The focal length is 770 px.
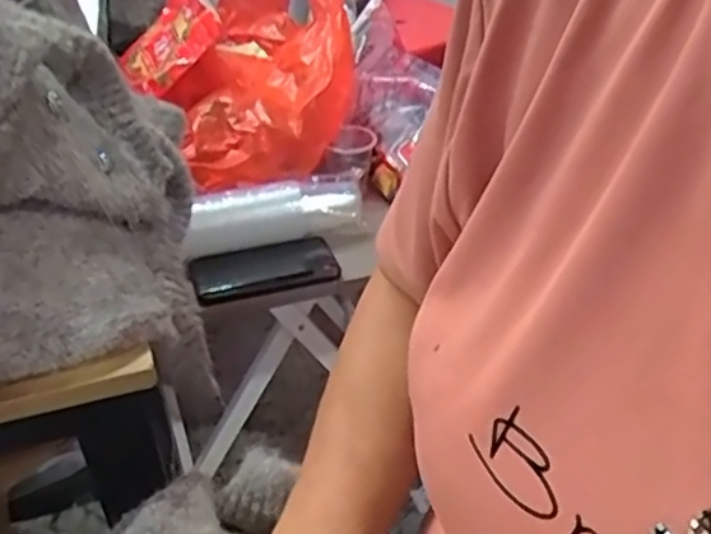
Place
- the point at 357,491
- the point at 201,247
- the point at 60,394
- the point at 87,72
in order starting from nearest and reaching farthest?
the point at 357,491, the point at 60,394, the point at 87,72, the point at 201,247

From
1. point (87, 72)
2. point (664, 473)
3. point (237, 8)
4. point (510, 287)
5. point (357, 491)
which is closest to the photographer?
point (664, 473)

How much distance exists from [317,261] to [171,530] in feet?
1.533

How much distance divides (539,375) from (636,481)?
0.040m

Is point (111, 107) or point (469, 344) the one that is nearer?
point (469, 344)

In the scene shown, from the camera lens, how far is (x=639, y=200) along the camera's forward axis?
0.706 feet

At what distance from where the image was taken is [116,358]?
0.465m

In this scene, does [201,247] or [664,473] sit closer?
[664,473]

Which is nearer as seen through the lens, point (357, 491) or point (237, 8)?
point (357, 491)

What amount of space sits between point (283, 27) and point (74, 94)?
19.28 inches

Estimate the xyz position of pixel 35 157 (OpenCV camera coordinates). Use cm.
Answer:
(-19.8, -6.8, 46.6)

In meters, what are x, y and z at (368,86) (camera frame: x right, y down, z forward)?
(0.016, -0.226, 0.973)

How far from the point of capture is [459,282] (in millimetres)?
291

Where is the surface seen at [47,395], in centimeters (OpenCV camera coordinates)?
(-18.5, 7.7, 44.8)

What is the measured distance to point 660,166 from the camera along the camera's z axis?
21.1 centimetres

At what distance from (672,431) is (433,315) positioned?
0.361ft

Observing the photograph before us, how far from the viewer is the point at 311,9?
3.231 ft

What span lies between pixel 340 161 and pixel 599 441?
29.55 inches

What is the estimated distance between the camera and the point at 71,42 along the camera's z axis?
533mm

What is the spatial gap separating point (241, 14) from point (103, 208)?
1.926 feet

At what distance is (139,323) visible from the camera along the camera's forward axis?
477mm

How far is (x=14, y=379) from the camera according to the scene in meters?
0.441

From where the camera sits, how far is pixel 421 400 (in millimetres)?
287
